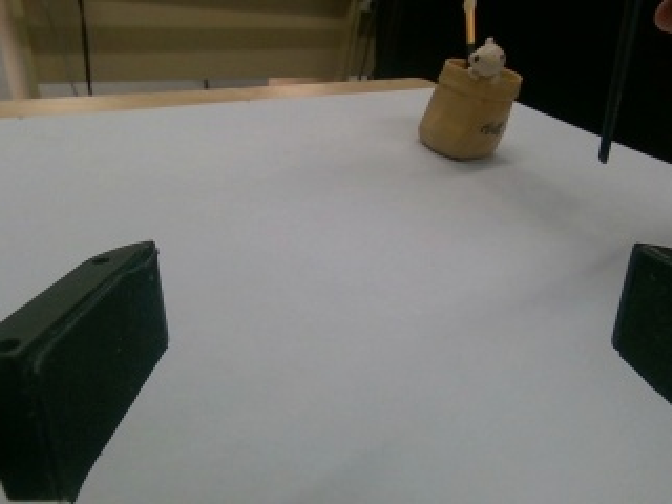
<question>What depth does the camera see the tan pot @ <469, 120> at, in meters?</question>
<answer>0.407 m.</answer>
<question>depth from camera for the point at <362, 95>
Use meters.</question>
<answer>0.550 m.</answer>
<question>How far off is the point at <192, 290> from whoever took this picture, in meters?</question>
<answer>0.228 m.</answer>
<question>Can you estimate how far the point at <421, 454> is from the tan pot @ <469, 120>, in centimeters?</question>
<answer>31.6 cm.</answer>
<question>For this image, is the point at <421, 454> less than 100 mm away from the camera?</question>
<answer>No.</answer>
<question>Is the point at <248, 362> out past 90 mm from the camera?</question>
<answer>Yes.</answer>
